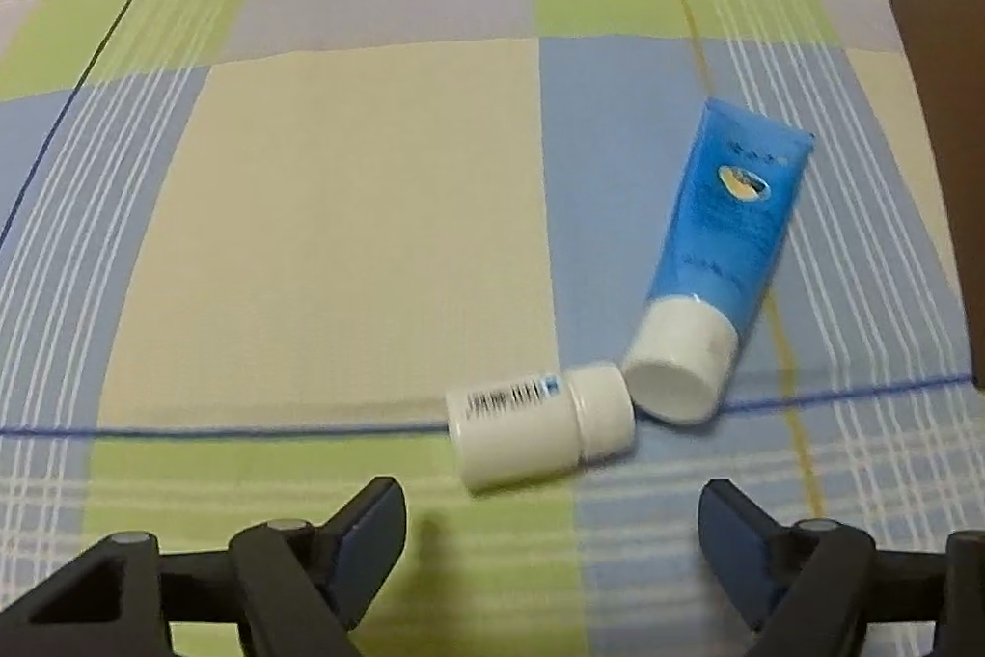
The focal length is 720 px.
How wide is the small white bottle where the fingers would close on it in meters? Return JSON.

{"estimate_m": 0.027}

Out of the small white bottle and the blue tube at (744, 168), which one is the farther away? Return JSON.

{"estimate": "blue tube"}

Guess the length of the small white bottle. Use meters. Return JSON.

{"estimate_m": 0.046}

